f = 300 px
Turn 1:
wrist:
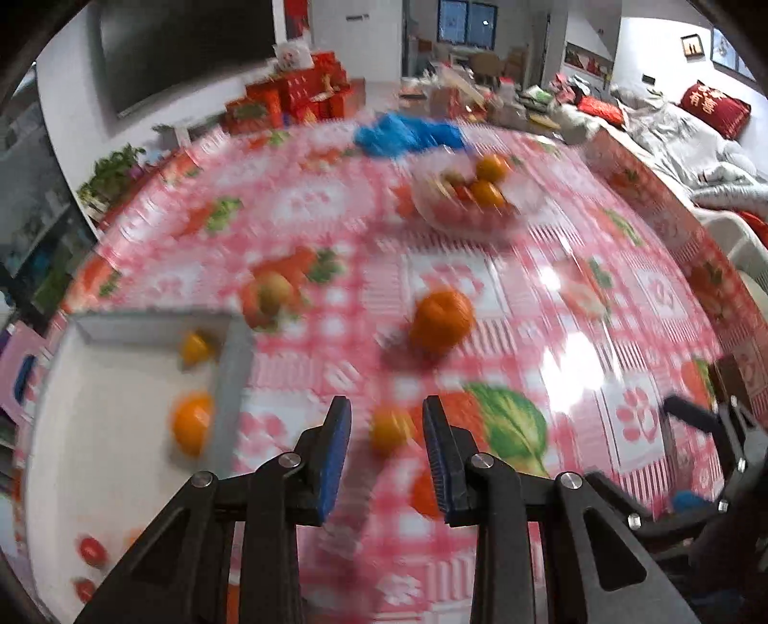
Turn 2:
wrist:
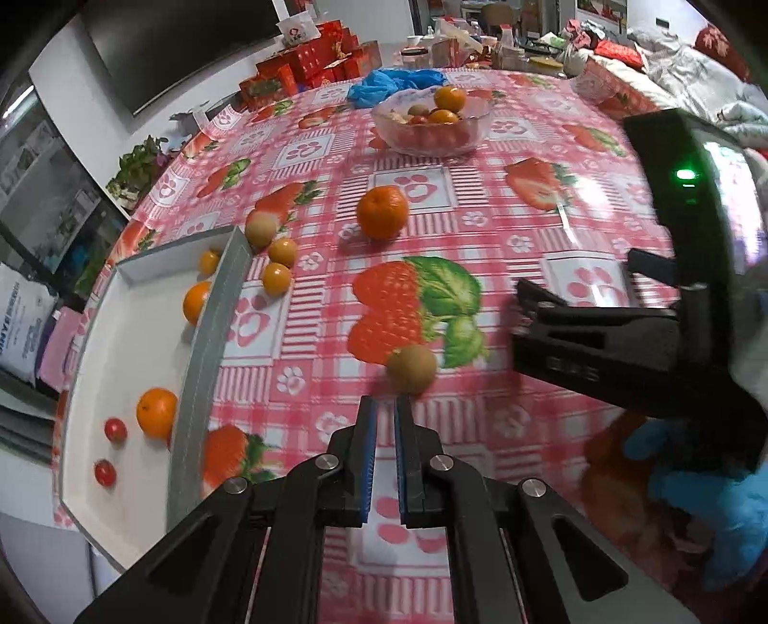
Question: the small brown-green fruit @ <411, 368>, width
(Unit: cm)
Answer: about 2.6 centimetres

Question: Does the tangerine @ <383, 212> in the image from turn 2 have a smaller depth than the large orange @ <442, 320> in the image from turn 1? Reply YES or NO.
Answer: NO

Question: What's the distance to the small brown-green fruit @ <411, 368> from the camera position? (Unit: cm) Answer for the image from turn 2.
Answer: about 14.9 centimetres

